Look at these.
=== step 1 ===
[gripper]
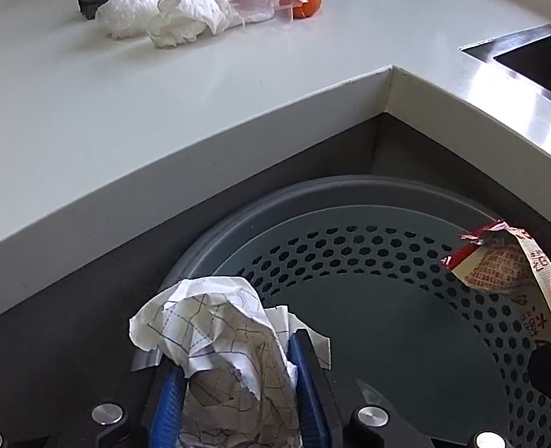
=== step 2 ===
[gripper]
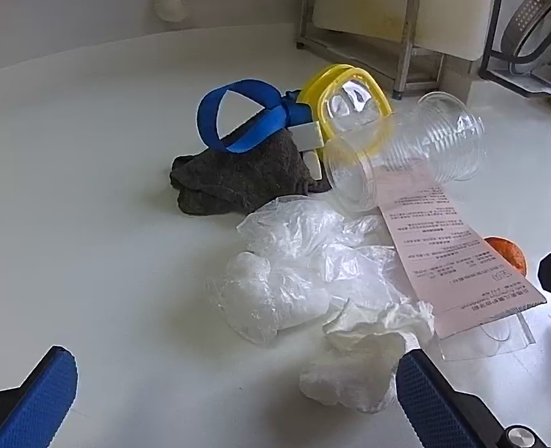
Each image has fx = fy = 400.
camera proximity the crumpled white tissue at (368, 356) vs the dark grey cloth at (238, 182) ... the crumpled white tissue
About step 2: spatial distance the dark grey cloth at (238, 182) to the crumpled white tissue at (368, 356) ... 13.7cm
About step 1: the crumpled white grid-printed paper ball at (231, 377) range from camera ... 10.1cm
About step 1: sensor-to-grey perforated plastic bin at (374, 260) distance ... 30.1cm
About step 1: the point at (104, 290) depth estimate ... 19.1cm
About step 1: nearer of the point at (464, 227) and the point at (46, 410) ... the point at (46, 410)
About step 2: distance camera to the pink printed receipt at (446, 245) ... 21.6cm
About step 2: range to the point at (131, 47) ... 45.9cm
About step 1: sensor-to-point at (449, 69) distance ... 25.3cm
